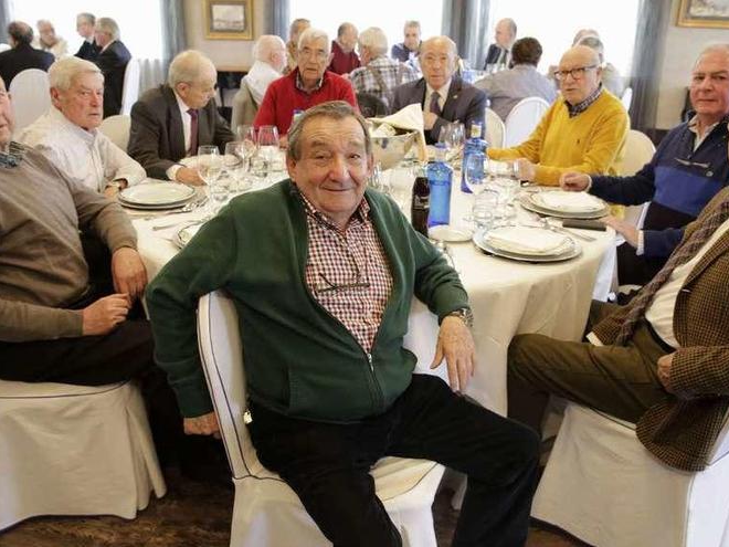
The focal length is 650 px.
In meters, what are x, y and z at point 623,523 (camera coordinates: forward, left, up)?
(1.79, -0.71, -0.69)

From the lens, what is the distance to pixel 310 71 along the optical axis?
12.1 ft

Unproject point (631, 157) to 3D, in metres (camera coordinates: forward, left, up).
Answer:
(3.21, -1.31, 0.57)

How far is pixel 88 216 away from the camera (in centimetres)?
213

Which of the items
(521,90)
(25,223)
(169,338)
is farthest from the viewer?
(521,90)

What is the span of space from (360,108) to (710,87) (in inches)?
104

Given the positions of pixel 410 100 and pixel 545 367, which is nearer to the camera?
pixel 545 367

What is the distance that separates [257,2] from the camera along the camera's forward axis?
843cm

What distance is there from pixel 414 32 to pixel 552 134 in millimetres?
4774

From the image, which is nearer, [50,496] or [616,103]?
[50,496]

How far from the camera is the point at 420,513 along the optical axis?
1.46 m

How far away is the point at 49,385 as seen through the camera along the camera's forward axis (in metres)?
1.82

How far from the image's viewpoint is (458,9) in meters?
8.01

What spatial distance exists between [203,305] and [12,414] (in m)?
0.81

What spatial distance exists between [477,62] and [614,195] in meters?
5.86

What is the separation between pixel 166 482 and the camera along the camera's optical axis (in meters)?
2.17

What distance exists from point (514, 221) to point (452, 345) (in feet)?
2.69

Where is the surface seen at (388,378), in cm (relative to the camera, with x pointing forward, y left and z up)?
(156, -6, -25)

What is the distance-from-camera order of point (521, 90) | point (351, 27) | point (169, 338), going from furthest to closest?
1. point (351, 27)
2. point (521, 90)
3. point (169, 338)

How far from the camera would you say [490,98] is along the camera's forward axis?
16.6 feet

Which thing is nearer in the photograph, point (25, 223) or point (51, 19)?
point (25, 223)

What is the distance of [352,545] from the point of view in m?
1.32

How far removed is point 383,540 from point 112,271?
4.07 ft
